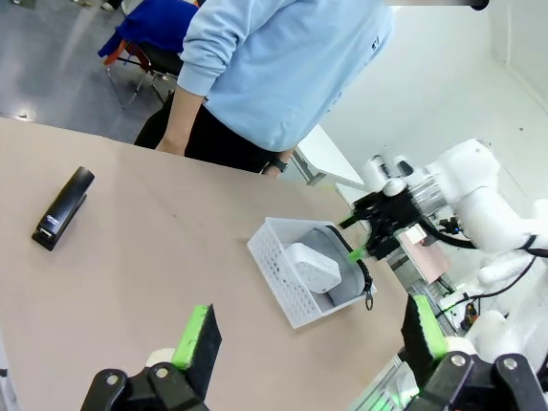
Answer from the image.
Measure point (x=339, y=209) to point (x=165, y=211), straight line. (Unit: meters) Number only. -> 0.76
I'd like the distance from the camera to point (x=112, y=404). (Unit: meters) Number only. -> 0.07
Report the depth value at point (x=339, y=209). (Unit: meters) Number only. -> 1.21
